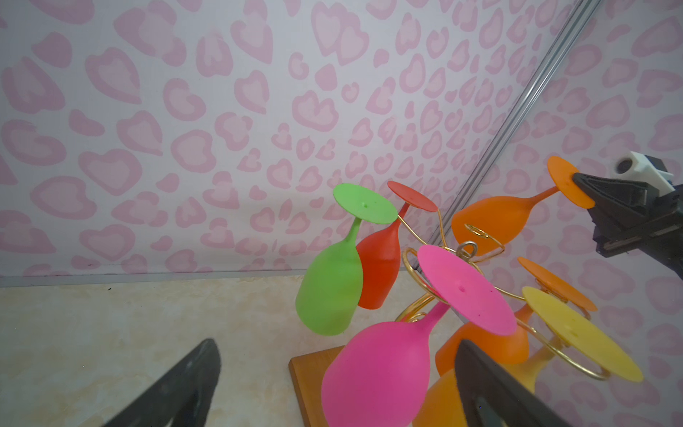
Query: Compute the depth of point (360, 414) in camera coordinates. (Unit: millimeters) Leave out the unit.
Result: 201
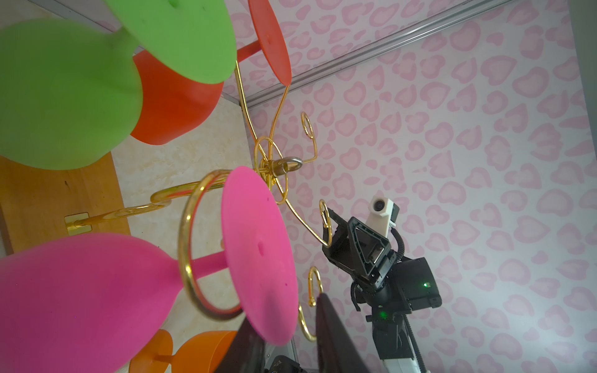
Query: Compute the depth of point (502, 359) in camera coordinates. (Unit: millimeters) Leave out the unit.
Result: 607
